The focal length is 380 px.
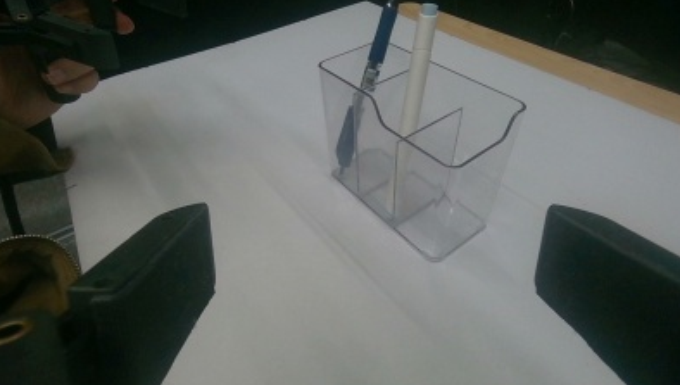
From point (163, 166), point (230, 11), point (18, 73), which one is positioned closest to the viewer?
point (18, 73)

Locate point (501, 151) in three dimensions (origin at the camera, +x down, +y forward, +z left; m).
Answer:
(-0.024, 0.221, -0.094)

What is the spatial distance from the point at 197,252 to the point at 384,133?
0.170 metres

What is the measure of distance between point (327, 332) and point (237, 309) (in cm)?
6.1

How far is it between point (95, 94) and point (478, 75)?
0.472 metres

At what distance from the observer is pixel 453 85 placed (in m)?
0.249

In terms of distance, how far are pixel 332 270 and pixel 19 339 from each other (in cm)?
21.6

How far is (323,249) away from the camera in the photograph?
0.273 meters

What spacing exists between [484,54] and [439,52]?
56mm

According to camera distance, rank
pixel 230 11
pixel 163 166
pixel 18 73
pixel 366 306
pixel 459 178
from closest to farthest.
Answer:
1. pixel 459 178
2. pixel 366 306
3. pixel 18 73
4. pixel 163 166
5. pixel 230 11

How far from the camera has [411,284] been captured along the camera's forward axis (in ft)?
0.815

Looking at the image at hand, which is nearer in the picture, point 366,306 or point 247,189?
point 366,306

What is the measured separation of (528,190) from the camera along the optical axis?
0.306 meters

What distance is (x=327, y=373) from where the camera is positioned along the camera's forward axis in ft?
0.687

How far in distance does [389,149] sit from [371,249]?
76 mm

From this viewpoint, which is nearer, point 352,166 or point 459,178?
point 459,178

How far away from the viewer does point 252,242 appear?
0.924 ft

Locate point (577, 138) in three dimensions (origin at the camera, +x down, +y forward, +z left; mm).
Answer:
(-50, 351, -220)

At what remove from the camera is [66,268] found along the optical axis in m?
0.297

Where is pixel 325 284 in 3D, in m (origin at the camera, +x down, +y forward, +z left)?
(0.062, 0.252, 0.010)

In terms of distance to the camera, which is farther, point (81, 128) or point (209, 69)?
point (209, 69)

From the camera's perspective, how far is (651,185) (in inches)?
11.93

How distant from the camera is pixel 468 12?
4.940ft
